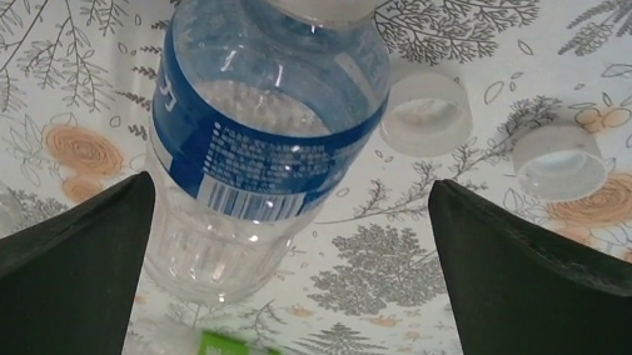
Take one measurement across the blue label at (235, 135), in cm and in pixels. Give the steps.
Physical size ≈ 5.7 cm
Endpoints: (153, 107), (344, 172)
Apparent size = √((344 - 153)² + (172 - 107)²) = 202 px
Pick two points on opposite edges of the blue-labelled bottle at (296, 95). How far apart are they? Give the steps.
Physical size ≈ 6.0 cm
Endpoints: (159, 68), (382, 113)
Apparent size = √((382 - 159)² + (113 - 68)²) = 227 px
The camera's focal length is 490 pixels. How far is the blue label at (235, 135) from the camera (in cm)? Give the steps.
Depth = focal length × physical size / apparent size = 490 × 5.7 / 202 = 13.8 cm
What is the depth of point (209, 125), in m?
0.120
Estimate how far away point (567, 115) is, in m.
0.177
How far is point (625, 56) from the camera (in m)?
0.155
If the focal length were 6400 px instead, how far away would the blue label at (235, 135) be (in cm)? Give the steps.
Depth = focal length × physical size / apparent size = 6400 × 5.7 / 202 = 180.6 cm
